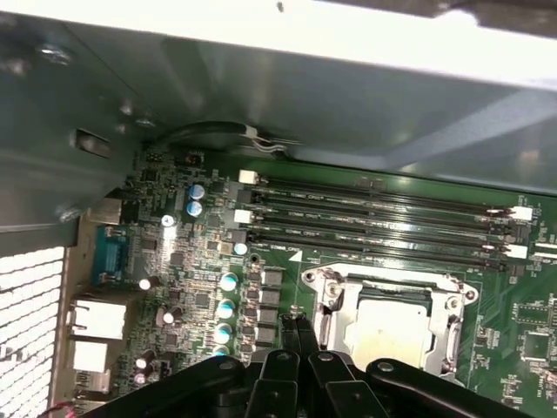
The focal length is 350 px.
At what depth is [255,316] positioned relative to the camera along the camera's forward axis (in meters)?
0.20

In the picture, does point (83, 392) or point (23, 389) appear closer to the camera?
point (23, 389)

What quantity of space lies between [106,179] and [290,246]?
10.3cm

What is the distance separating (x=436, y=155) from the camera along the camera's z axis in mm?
143

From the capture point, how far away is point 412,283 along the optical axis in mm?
198

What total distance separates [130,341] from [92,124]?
13.4 cm

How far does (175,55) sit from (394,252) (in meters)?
0.16

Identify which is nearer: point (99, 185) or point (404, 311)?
point (99, 185)

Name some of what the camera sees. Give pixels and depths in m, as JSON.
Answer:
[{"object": "case wall", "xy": [262, 78], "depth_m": 0.097}, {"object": "cpu", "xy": [393, 329], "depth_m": 0.192}, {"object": "metal-framed socket", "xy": [330, 297], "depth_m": 0.193}, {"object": "green motherboard", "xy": [187, 262], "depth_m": 0.195}]

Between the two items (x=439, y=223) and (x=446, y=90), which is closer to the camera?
(x=446, y=90)

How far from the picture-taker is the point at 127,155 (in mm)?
142

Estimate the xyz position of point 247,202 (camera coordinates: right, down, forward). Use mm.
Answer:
(-15, -7, 178)

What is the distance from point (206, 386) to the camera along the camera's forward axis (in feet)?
0.32

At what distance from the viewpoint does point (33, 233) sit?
0.13 m

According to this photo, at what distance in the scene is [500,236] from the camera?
7.62 inches

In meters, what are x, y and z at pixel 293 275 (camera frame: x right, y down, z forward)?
(0.010, 0.034, 0.198)

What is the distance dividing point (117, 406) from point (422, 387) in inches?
3.14

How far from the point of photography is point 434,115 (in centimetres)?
11.1
